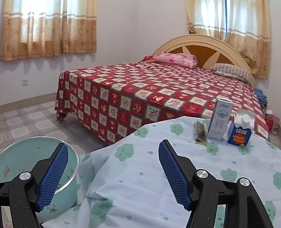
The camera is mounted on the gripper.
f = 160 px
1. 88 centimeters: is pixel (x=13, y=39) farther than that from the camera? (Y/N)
Y.
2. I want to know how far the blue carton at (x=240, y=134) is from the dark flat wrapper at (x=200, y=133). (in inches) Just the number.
5.6
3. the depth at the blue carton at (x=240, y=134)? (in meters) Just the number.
0.444
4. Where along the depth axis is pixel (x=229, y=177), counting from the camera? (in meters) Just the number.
0.329
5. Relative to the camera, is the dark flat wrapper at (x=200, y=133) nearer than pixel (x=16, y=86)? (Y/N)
Y.
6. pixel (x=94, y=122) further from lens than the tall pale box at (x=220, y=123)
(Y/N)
Y.
